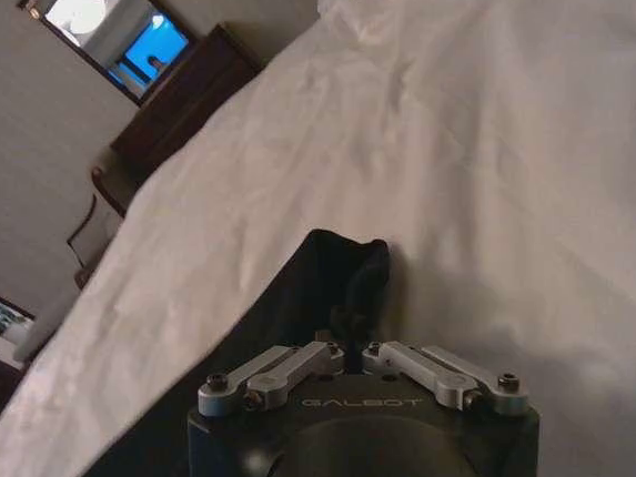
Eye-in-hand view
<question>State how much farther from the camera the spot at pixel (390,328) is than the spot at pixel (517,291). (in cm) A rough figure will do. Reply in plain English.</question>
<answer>Taking the spot at pixel (517,291) as the reference, the spot at pixel (390,328) is farther away by 4 centimetres.</answer>
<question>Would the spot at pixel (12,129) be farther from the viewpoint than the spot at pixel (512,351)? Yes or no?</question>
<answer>yes</answer>
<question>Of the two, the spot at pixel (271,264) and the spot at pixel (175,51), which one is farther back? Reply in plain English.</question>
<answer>Given the spot at pixel (271,264) and the spot at pixel (175,51), the farther one from the lens is the spot at pixel (175,51).</answer>
